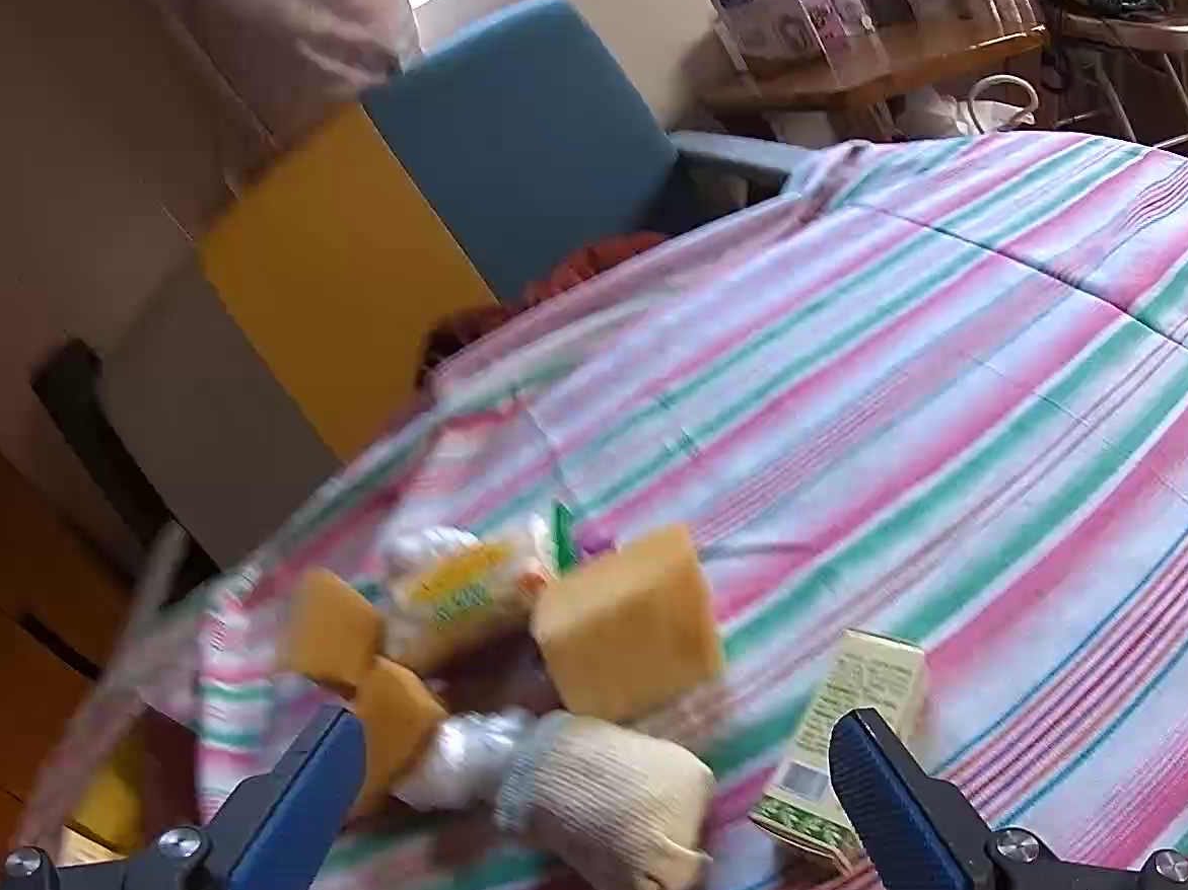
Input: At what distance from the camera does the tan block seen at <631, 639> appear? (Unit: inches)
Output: It's roughly 8.9 inches from the lens.
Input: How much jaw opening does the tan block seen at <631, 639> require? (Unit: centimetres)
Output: Something like 6.6 centimetres.
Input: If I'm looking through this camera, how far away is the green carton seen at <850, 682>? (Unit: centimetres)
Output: The camera is 18.0 centimetres from the green carton seen at <850, 682>.
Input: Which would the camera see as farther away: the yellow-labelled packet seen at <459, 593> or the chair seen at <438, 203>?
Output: Looks like the chair.
